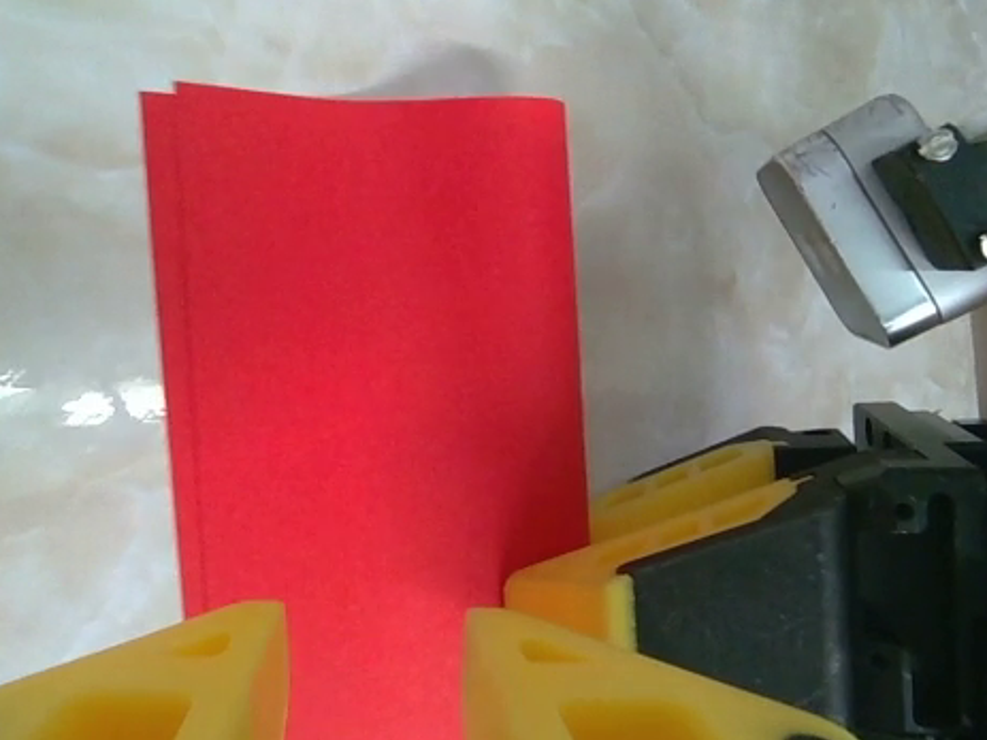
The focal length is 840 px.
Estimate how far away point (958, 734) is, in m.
0.123
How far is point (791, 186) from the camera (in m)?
0.136
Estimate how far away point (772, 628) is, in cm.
13.1
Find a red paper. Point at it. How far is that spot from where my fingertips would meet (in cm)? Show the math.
Where the fingertips would meet: at (379, 644), depth ≈ 9.4 cm
Red paper: at (365, 261), depth ≈ 16.4 cm
Ahead = object depth - fingertip depth = 16.4 - 9.4 = 7.0 cm
Right of the fingertips ≈ -0.2 cm
Down from the fingertips ≈ -4.9 cm
Straight-line distance = √(ahead² + right² + down²) = √(7.0² + (-0.2)² + (-4.9)²) = 8.5 cm
